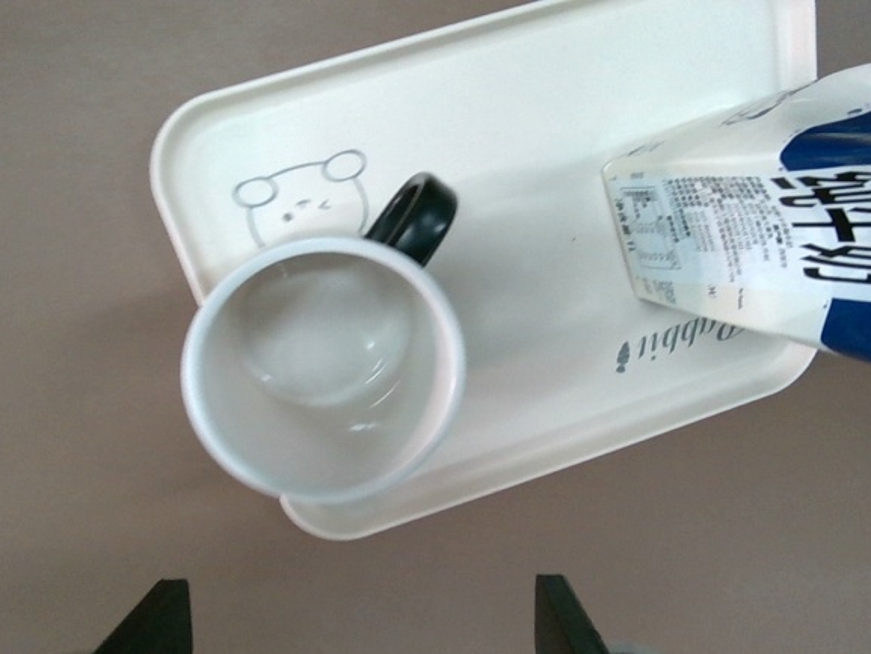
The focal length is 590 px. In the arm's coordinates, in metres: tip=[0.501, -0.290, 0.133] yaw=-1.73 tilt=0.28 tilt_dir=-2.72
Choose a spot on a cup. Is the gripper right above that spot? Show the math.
Cup: at (323, 370)
Spot straight below the gripper: (351, 491)
Offset right in the image ~ -0.006 m
Offset up in the image ~ 0.019 m
Image right, in the arm's axes = (cos(yaw), sin(yaw)) = (cos(-1.73), sin(-1.73)) = (-0.159, -0.987)
Image up, in the arm's axes = (-sin(yaw), cos(yaw)) = (0.987, -0.159)
Move = offset right * image right + offset up * image up = -0.006 * (-0.159, -0.987) + 0.019 * (0.987, -0.159) = (0.020, 0.003) m
New position = tip + move = (0.501, -0.290) + (0.020, 0.003) = (0.521, -0.287) m
Length of the move = sqrt(0.020**2 + 0.003**2) = 0.02022 m
Lined up (within 0.02 m)? 0.02022 >= 0.02, so no
